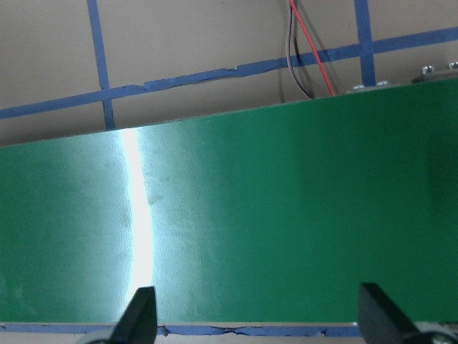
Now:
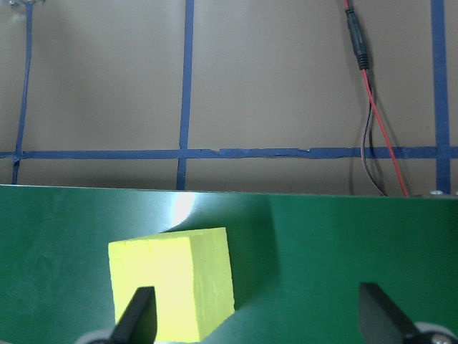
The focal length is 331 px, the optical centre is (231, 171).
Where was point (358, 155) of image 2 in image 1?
[285, 65]
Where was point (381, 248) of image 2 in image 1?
[312, 150]
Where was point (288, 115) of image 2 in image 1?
[209, 33]
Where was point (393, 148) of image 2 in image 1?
[318, 52]
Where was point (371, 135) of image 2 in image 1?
[296, 42]
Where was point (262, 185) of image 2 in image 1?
[195, 113]
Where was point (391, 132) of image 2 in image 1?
[315, 35]
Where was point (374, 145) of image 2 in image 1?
[300, 52]
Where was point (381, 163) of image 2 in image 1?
[308, 70]
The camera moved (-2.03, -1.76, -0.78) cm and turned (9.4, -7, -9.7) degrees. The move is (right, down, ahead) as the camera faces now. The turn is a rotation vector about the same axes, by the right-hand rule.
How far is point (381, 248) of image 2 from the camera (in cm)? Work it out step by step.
In image 1: (312, 150)
Lens distortion: small
Corrected for the turn = (312, 150) rotated by (-9.4, 7, 9.7) degrees = (355, 223)
Shift in x = 355 - 381 = -26 px
Pixels from centre = 355 - 231 = 124 px
Depth = (focal length · move right - pixels from centre · move ahead) / shift = (331 · (-2.03) - 124 · (-0.78)) / (-26) = (-671.93 - (-96.72)) / (-26) = -575.21 / (-26) = 22.1 cm
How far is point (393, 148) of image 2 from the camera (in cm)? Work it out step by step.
In image 1: (318, 52)
Lens distortion: small
Corrected for the turn = (318, 52) rotated by (-9.4, 7, 9.7) degrees = (373, 126)
Shift in y = 126 - 148 = -22 px
Pixels from centre = 126 - 171 = -45 px
Depth = (focal length · move down - pixels from centre · move ahead) / shift = (331 · (-1.76) - (-45) · (-0.78)) / (-22) = (-582.56 - 35.1) / (-22) = -617.66 / (-22) = 28.1 cm
